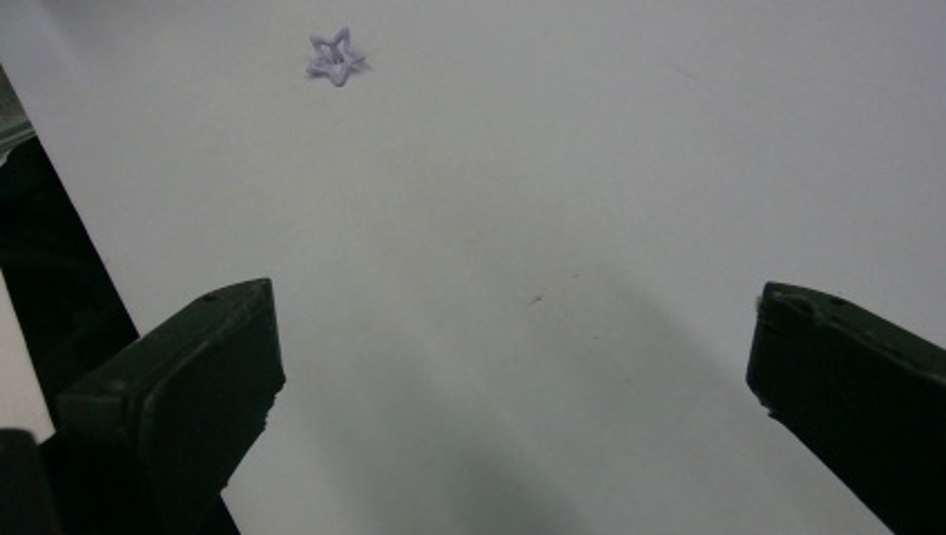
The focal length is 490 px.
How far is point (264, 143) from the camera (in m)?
0.222
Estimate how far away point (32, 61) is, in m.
0.250
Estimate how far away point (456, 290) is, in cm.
18.4
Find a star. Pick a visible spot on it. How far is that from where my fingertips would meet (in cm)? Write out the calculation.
Where the fingertips would meet: at (510, 295), depth: about 11.2 cm
Star: at (335, 61), depth: about 24.9 cm
Forward = object depth - fingertip depth = 24.9 - 11.2 = 13.7 cm
Right of the fingertips: about -7.9 cm
Down from the fingertips: about -11.2 cm
Straight-line distance = sqrt(forward^2 + right^2 + down^2) = sqrt(13.7^2 + (-7.9)^2 + (-11.2)^2) = 19.4 cm
